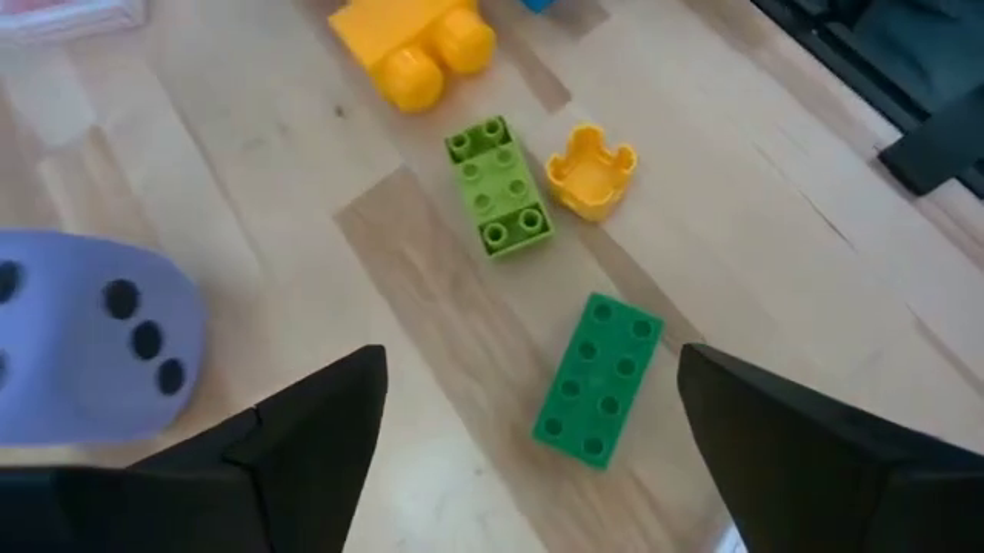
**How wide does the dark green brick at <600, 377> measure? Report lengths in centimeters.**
Around 3.1 cm.

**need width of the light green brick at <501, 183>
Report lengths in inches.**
Around 1.2 in.

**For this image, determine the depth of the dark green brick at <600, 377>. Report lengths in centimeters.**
Around 19.4 cm.

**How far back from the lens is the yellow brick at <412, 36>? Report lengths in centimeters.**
Around 23.4 cm.

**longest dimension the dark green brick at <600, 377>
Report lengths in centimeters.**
Around 6.2 cm.

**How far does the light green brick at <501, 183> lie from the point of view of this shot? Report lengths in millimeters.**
Around 219 mm.

